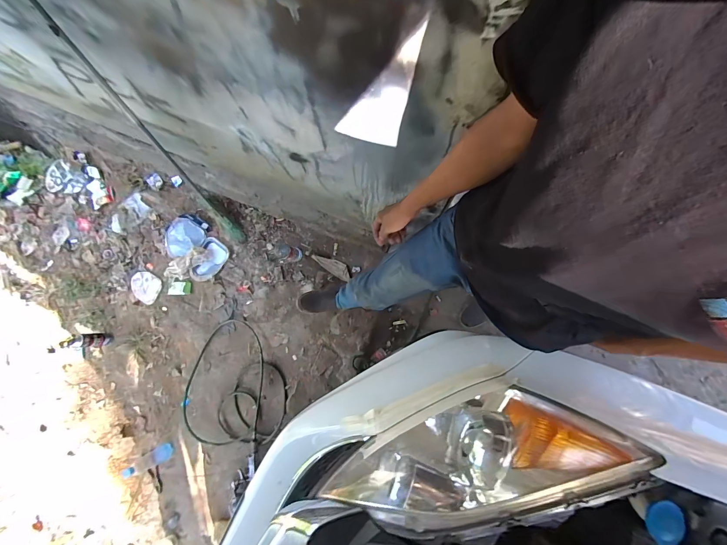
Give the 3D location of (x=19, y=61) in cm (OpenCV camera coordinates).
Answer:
(-117.4, -72.2, 105.7)

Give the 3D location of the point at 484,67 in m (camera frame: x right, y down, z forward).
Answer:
(0.169, -0.288, 0.434)

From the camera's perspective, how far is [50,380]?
1571mm

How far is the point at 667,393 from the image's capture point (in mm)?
663

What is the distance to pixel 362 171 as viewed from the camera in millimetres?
855

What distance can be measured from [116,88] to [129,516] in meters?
1.77

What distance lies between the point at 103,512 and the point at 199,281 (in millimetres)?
1127

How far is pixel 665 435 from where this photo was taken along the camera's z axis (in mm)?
608

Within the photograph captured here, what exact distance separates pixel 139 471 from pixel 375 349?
1109 millimetres

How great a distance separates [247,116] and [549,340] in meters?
0.85

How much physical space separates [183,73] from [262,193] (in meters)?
0.67

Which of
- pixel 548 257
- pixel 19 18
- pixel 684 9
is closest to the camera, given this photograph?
pixel 684 9

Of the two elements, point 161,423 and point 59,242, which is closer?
point 161,423

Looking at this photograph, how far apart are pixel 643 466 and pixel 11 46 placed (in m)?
1.91

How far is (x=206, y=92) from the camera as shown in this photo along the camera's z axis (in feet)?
2.48

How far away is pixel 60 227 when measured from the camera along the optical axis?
5.548ft

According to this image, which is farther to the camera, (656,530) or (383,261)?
(383,261)

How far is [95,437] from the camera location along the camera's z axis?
150.3 cm

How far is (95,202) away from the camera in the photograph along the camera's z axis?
5.615 feet

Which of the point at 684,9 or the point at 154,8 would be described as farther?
the point at 154,8

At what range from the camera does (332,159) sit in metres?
0.83

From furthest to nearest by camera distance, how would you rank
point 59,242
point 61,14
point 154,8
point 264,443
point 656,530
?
point 59,242
point 264,443
point 61,14
point 154,8
point 656,530

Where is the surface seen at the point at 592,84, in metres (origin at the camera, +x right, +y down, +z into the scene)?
(0.162, -0.133, 0.220)
